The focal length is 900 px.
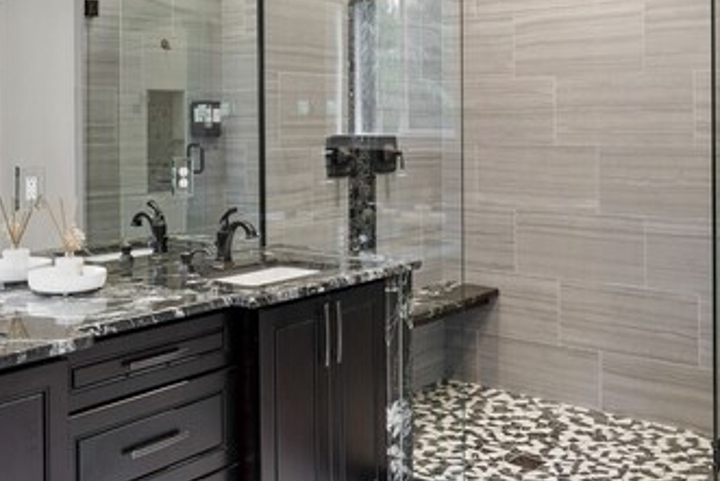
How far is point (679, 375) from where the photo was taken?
4236 millimetres

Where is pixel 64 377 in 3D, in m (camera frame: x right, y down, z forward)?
(-0.73, 0.34, 2.20)

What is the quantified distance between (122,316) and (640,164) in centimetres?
267

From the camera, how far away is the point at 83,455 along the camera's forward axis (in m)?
2.29

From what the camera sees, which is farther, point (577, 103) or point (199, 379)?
point (577, 103)

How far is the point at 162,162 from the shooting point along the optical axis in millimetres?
3434

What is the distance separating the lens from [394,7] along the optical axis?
3679 mm

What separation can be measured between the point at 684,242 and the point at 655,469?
99 cm

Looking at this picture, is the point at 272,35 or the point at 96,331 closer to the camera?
the point at 96,331

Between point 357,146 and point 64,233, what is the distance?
137 cm

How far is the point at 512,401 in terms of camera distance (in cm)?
459

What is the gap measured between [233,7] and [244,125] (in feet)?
1.61

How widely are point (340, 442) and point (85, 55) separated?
1585mm

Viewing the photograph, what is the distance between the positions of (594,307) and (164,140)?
221 cm

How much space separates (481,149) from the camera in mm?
4683

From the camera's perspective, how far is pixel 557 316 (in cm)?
454

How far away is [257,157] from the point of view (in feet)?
12.5

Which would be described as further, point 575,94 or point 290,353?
point 575,94

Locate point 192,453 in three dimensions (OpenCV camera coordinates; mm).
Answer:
(-490, 618, 2645)

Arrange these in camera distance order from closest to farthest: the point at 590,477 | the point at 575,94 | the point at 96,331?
the point at 96,331 → the point at 590,477 → the point at 575,94

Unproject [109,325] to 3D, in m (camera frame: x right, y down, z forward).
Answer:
(-0.65, 0.22, 2.32)

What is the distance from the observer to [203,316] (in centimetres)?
266

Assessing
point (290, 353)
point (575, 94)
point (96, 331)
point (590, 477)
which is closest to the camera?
point (96, 331)
